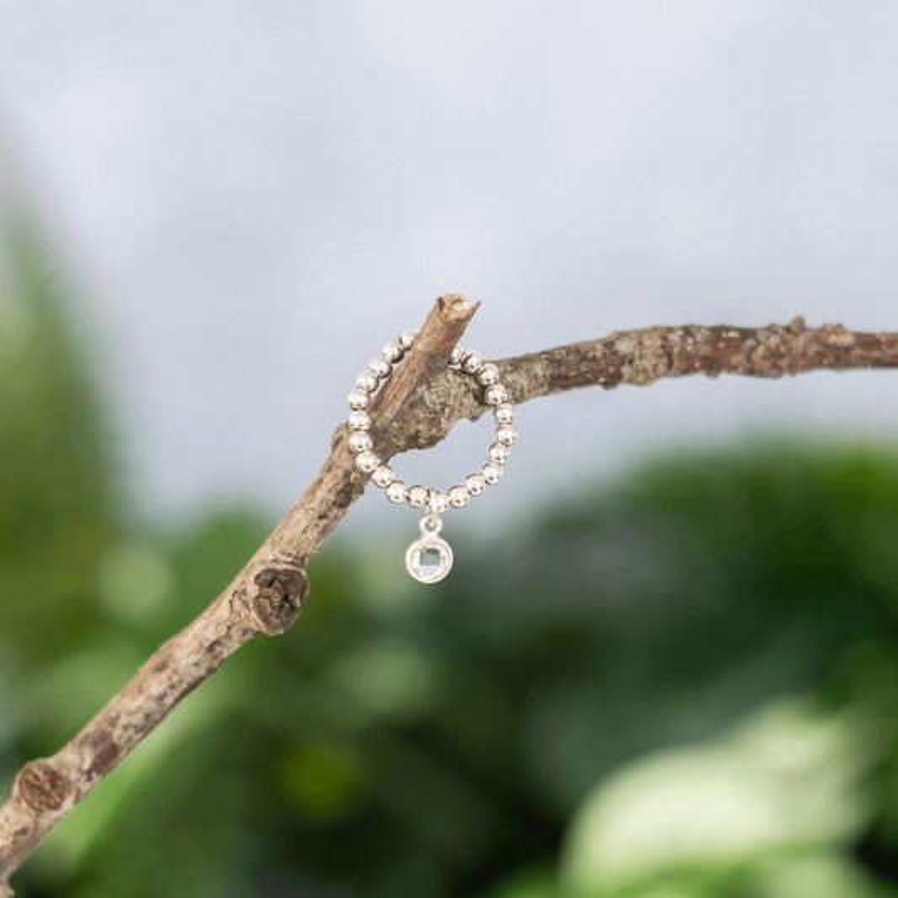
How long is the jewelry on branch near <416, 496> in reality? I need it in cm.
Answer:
3.4 centimeters
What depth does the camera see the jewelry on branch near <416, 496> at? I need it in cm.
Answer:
23.2 centimeters
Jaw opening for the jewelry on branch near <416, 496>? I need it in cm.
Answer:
2.1 centimeters
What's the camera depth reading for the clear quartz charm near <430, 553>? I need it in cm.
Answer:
23.4 centimeters
